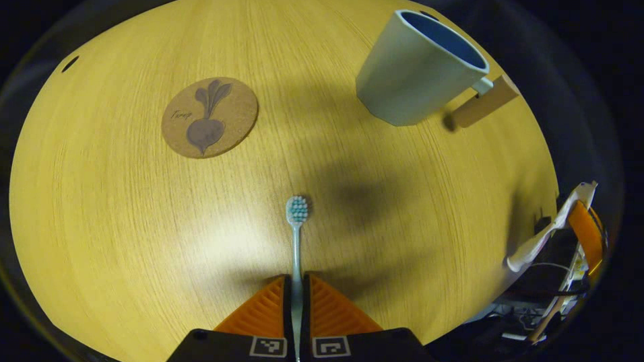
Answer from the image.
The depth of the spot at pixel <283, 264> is 133 millimetres.
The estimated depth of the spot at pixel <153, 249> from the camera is 114 millimetres.
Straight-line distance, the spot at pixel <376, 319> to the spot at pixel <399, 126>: 186 millimetres.
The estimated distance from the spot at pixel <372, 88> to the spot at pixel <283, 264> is 160 millimetres.
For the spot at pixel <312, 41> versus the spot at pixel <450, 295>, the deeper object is the spot at pixel <312, 41>.
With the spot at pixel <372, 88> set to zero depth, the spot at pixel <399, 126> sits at 28 millimetres.
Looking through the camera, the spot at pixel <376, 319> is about 136 millimetres away.
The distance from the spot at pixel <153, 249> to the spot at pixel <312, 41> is 269 millimetres.
